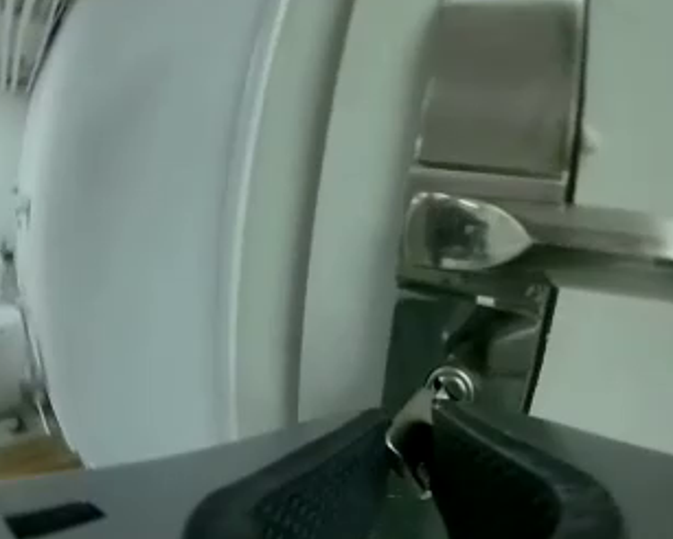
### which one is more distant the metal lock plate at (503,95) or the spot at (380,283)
spot at (380,283)

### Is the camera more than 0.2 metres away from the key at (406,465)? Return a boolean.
false

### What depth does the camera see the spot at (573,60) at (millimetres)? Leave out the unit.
92

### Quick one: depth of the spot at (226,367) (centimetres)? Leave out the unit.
27.0

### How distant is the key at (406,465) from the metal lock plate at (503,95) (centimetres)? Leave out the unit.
14.6

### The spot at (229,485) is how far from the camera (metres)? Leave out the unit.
0.062

